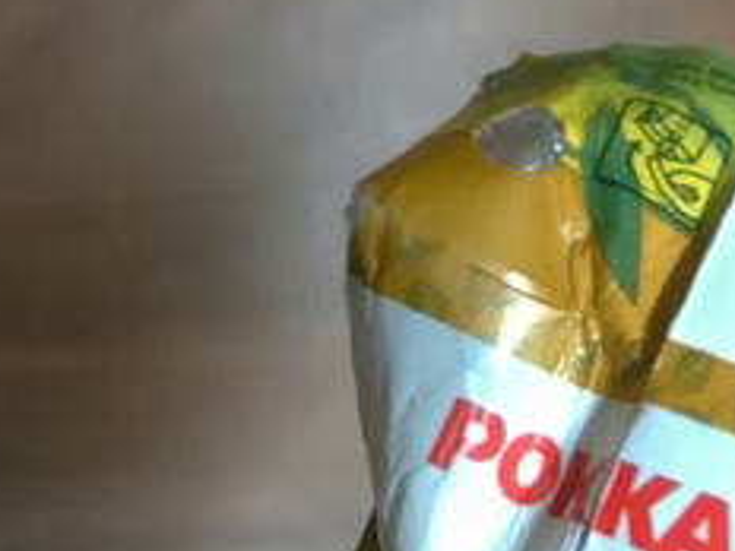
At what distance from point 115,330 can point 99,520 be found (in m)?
0.068

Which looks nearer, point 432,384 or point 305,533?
point 432,384

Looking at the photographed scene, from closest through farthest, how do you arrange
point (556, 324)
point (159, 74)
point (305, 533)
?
1. point (556, 324)
2. point (159, 74)
3. point (305, 533)

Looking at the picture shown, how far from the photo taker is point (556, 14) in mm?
382

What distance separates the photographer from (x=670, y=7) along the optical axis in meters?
0.389

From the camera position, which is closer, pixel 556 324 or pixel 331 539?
pixel 556 324

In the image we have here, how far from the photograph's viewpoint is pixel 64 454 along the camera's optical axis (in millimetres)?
375

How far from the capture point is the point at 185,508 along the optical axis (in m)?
0.383

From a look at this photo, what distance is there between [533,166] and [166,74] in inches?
12.31

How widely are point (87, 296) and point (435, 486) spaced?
0.321 m

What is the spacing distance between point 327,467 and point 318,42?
0.509 feet

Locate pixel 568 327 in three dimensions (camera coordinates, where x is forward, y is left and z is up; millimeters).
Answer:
(66, -13, -3)

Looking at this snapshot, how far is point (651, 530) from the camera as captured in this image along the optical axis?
6.2cm

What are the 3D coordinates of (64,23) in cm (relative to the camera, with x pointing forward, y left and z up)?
(35.9, 10.0, 8.5)

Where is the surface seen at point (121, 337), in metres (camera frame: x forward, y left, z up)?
(0.373, 0.084, -0.021)

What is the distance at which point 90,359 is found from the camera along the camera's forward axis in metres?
0.373

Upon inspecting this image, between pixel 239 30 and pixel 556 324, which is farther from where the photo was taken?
pixel 239 30

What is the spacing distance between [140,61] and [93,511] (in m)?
0.158

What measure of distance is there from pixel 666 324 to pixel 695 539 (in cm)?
1.4

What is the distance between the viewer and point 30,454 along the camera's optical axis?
1.225 ft

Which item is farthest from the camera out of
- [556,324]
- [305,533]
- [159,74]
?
[305,533]

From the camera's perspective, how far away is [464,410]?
0.215ft

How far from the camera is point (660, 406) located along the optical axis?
0.208ft
